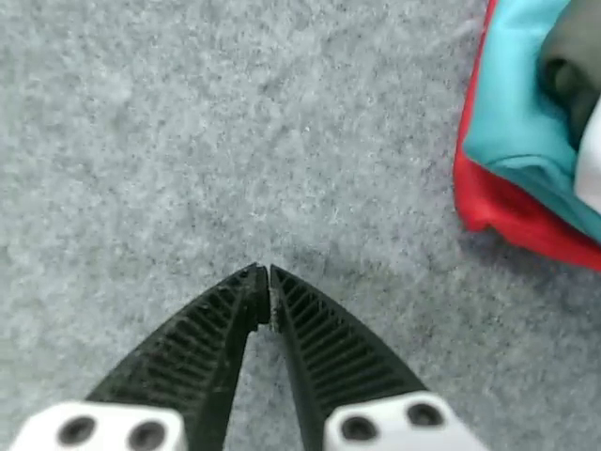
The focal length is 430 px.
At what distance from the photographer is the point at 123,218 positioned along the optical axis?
131mm

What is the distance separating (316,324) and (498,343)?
0.247 feet

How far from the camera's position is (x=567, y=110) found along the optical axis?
109 mm

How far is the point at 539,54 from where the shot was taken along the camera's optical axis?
110 millimetres

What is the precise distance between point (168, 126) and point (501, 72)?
0.10 meters

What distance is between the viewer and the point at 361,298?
13.9cm

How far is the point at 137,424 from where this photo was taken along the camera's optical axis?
0.07 meters

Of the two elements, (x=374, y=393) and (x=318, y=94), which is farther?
(x=318, y=94)

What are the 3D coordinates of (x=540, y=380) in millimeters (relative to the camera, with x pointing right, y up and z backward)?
(83, -54, -145)

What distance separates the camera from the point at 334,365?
9.1 centimetres

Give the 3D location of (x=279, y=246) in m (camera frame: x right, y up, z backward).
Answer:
(-0.005, -0.009, -0.136)

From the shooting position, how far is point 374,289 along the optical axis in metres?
0.14

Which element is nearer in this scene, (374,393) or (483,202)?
(374,393)

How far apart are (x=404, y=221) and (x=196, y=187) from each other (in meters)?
0.07

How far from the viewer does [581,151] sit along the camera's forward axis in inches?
3.98

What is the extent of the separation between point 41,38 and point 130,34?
1.05 inches

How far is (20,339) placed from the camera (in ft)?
0.42

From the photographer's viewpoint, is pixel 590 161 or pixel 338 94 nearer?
pixel 590 161

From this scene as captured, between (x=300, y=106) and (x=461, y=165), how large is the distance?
0.05 metres

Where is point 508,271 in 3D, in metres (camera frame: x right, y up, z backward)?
(0.072, -0.018, -0.144)

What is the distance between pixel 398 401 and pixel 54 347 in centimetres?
10.4
